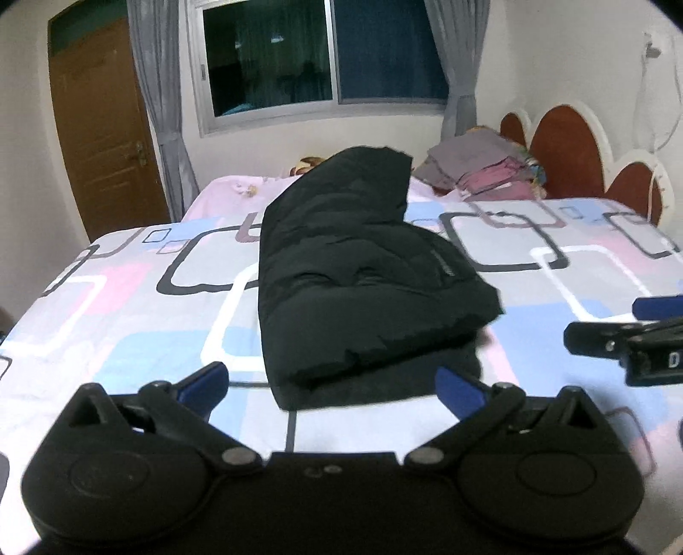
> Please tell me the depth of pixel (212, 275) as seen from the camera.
It's roughly 0.54 m from the lens.
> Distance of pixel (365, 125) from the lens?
Somewhere near 1.81 m.
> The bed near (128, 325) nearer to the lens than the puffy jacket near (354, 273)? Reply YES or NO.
NO
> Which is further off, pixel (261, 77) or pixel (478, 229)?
Pixel (261, 77) is deeper.
